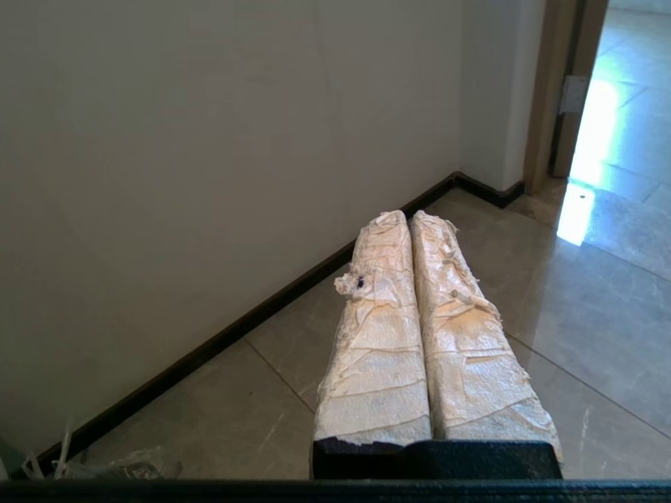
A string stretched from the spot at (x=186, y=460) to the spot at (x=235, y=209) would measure 0.476 m.
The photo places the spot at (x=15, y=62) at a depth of 0.591 m.
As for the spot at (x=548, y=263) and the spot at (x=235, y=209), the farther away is the spot at (x=548, y=263).
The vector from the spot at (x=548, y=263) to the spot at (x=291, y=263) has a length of 0.617 m.
